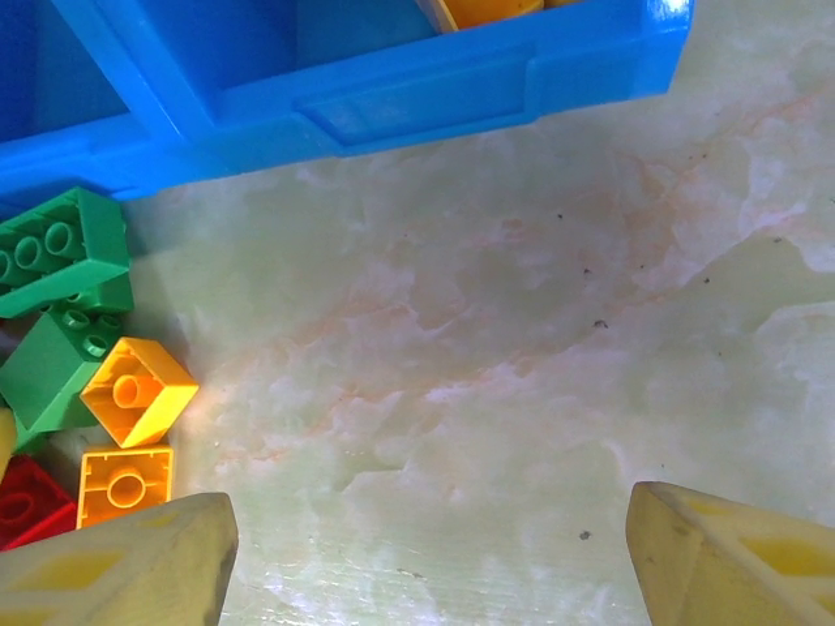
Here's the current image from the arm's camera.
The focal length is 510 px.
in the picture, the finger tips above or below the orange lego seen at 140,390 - Below.
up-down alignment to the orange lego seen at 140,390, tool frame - 40 mm down.
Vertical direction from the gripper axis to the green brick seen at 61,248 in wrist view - Up.
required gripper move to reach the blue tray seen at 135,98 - 92 mm left; 67 mm up; 102 mm forward.
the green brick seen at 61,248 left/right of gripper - Left.
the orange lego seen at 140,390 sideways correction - 114 mm left.
